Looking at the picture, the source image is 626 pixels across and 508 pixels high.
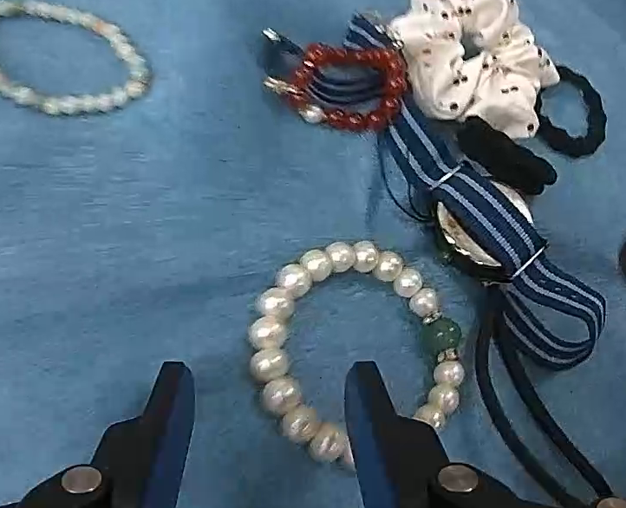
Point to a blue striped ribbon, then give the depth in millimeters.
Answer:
(484, 223), 181 millimeters

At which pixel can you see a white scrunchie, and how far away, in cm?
(474, 48), 23.2 cm

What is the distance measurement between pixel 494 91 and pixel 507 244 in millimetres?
78

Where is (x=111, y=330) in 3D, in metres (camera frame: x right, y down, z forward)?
(-0.049, 0.019, 0.124)

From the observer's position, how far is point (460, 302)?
0.177 meters

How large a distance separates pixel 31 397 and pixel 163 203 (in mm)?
66

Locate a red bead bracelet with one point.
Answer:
(349, 88)

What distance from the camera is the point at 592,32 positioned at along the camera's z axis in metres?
0.365

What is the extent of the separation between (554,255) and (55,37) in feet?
0.690

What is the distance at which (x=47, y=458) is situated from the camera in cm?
10.3

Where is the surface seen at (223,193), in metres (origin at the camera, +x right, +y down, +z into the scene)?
(-0.027, -0.018, 0.156)

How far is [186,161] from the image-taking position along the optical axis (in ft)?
0.512

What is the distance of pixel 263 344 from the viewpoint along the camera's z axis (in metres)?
0.138

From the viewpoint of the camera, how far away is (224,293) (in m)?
0.142

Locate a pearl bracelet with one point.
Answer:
[275, 343]

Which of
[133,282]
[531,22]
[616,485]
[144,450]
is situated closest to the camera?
[144,450]

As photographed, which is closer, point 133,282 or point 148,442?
point 148,442

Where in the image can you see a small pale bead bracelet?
(55, 67)

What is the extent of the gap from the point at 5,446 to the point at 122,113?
0.103m

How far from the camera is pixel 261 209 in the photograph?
159mm

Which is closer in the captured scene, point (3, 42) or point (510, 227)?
point (3, 42)

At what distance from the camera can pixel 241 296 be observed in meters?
0.143
